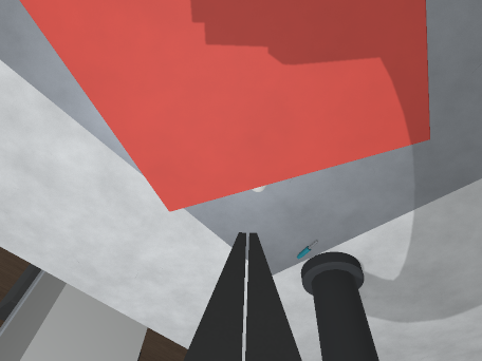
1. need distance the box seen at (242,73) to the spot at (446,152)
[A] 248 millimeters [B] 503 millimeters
[A] 248 millimeters
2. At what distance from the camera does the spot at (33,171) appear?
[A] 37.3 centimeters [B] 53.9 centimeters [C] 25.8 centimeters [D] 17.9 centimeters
[A] 37.3 centimeters
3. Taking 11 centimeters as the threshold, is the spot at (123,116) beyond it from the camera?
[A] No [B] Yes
[B] Yes
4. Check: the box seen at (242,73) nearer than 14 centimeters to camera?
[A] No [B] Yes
[A] No
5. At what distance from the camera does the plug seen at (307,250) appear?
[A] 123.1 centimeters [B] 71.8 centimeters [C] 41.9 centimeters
[C] 41.9 centimeters
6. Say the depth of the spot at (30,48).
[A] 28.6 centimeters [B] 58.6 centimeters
[A] 28.6 centimeters
